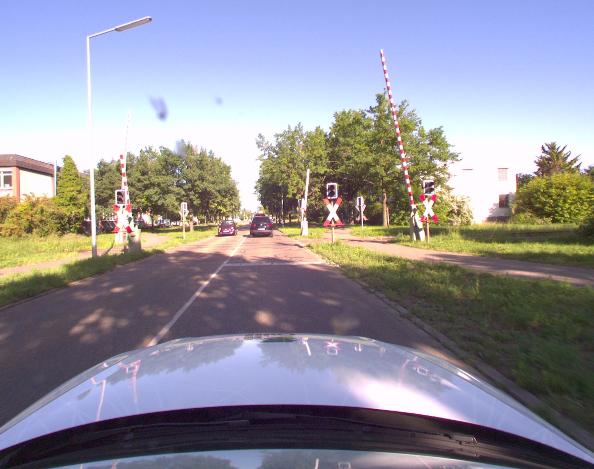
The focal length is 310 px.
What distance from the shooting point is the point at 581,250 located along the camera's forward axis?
10266mm

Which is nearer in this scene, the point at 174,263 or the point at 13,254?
the point at 174,263

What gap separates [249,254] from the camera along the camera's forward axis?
41.7 feet

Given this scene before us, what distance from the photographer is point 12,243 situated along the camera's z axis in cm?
2131

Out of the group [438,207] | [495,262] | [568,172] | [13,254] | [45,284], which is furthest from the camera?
[568,172]

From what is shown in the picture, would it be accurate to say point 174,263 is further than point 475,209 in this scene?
No

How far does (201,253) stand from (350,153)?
20.8m

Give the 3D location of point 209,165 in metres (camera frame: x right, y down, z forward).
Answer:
(-9.89, -7.56, 33.49)

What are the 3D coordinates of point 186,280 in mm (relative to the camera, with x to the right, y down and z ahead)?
(-2784, 1117, 7584)

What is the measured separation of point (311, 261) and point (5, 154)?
35.6 m

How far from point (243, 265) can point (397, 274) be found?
4.56 metres

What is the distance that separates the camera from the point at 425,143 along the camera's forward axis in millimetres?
29747

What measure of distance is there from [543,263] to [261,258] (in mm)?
8142

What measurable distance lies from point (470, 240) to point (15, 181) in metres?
38.8

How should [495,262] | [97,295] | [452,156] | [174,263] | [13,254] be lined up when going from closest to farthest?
[97,295]
[495,262]
[174,263]
[13,254]
[452,156]

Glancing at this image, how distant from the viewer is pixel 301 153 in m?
31.6

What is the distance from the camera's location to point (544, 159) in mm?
49727

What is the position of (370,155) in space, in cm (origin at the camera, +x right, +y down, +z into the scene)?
(613, -672, 2713)

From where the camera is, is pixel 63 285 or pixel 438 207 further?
pixel 438 207

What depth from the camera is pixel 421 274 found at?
7.30m

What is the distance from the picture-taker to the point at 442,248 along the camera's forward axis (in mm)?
12348

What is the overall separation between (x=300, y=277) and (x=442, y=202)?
31.8 metres

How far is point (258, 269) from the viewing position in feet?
29.8
